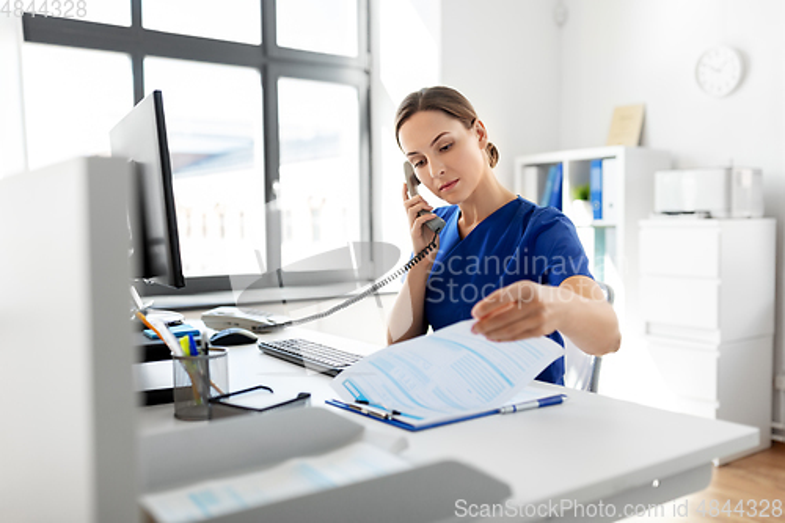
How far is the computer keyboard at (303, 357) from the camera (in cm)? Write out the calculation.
Opposite edges: (262, 342), (348, 367)
Actual size parallel to the image plane ≈ 19.1 cm
Size in pixels = sqrt((348 - 262)^2 + (367 - 342)^2) = 90 px
Focal length ≈ 640 px
Depth = focal length * actual size / size in pixels = 640 * 19.1 / 90 = 135.8 cm
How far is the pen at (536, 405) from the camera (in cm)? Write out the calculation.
Opposite edges: (498, 411), (565, 398)
Actual size parallel to the image plane ≈ 10.4 cm
Size in pixels = sqrt((565 - 498)^2 + (411 - 398)^2) = 68 px
Depth = focal length * actual size / size in pixels = 640 * 10.4 / 68 = 97.9 cm
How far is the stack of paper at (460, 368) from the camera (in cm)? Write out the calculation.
Opposite edges: (332, 402), (563, 349)
Actual size parallel to the image plane ≈ 35.2 cm
Size in pixels = sqrt((563 - 332)^2 + (402 - 349)^2) = 237 px
Depth = focal length * actual size / size in pixels = 640 * 35.2 / 237 = 95.1 cm
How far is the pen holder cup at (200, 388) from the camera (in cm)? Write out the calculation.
Opposite edges: (200, 354), (200, 420)
Actual size parallel to the image plane ≈ 10.0 cm
Size in pixels = 420 - 354 = 66 px
Depth = focal length * actual size / size in pixels = 640 * 10.0 / 66 = 97.0 cm
